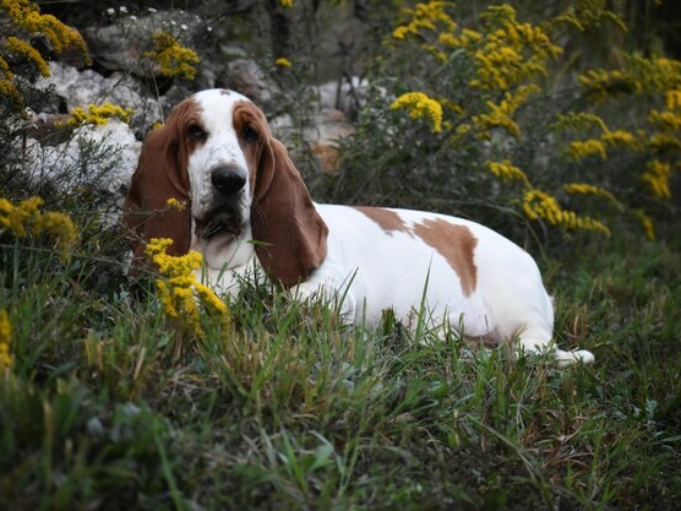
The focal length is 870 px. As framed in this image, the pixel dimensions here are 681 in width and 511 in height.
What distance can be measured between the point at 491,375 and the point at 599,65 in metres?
4.53

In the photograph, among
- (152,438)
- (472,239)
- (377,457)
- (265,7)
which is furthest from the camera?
(265,7)

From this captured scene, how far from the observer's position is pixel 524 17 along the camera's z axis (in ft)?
22.3

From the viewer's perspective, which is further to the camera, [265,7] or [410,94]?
[265,7]

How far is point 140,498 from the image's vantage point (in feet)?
6.85

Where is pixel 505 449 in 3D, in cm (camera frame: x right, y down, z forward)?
(55, 65, 294)

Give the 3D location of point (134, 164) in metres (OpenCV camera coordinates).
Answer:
(-1.04, -0.46, 4.39)

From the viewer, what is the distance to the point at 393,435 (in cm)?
276

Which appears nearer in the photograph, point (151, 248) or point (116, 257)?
point (151, 248)

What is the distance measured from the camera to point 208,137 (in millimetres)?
3588

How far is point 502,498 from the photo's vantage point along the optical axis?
2.65 meters

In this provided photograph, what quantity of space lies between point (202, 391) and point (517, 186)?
3.97 meters

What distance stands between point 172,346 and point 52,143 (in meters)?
1.57

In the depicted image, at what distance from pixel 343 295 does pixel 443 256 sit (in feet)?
3.72

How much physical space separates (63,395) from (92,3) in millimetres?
3557

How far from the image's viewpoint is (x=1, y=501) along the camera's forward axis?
188cm

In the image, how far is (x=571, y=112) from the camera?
606cm

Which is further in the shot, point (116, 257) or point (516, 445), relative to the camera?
point (116, 257)

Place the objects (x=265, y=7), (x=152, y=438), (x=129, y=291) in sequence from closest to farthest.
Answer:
(x=152, y=438), (x=129, y=291), (x=265, y=7)

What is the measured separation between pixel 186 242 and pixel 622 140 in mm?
4040

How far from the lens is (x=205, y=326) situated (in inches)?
111

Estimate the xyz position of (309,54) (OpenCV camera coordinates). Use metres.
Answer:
(-0.21, -1.32, 5.74)

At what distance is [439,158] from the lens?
5592mm
